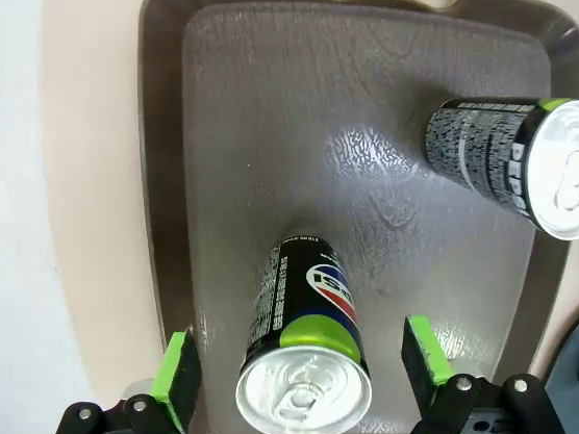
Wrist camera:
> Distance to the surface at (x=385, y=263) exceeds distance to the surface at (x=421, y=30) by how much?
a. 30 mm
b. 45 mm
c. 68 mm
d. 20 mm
b.
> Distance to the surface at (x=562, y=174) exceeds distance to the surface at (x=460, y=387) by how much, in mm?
22 mm
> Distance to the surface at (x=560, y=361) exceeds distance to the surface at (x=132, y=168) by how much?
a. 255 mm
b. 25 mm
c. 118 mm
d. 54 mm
d.
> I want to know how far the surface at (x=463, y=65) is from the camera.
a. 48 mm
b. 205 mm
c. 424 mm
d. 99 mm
b.
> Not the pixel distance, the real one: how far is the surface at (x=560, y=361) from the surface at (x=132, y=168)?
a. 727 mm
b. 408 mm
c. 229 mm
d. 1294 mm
b.
